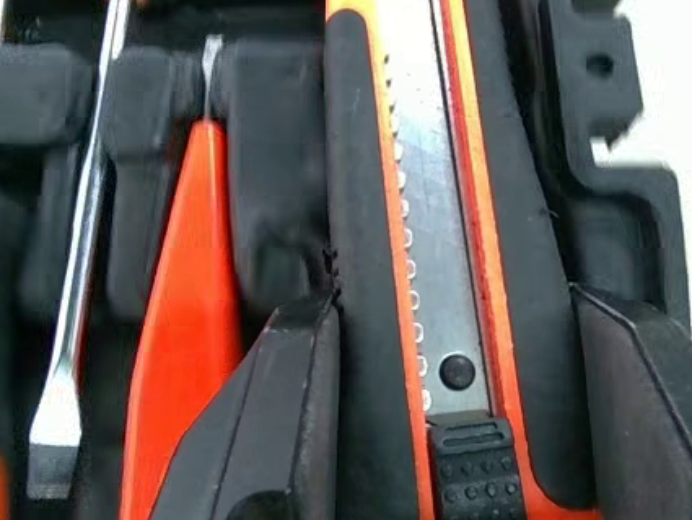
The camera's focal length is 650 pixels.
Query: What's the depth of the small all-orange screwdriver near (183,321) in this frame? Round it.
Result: Approximately 0.10m.
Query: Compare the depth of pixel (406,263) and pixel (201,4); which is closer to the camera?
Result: Pixel (406,263).
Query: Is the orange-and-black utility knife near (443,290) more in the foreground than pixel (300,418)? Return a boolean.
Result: False
